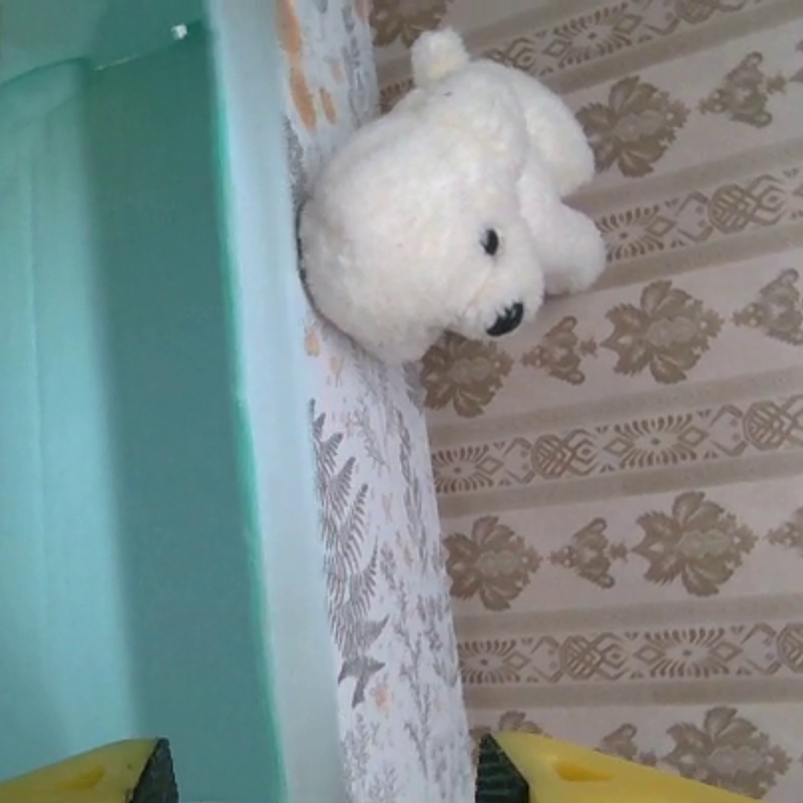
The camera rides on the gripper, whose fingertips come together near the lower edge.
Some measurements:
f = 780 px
Up or down from the gripper's aim in the wrist cam: how far to the white teddy bear at pixel x=440, y=227? Reply in plain English.
Answer: Target offset 2.6 centimetres up.
Is it a move to the right to line the TCP up with the white teddy bear at pixel x=440, y=227?
Answer: Yes.
How far is it, along the gripper's heading, from the fingertips to the white teddy bear at pixel x=440, y=227? Reply in plain English.
Answer: That'd be 29.1 centimetres.
